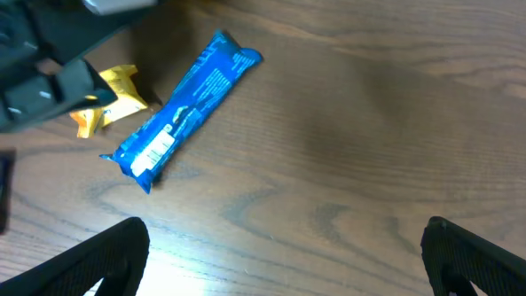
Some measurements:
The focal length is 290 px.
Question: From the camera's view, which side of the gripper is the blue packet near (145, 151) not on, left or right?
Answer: Right

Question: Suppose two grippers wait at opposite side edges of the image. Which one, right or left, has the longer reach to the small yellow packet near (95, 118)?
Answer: Right

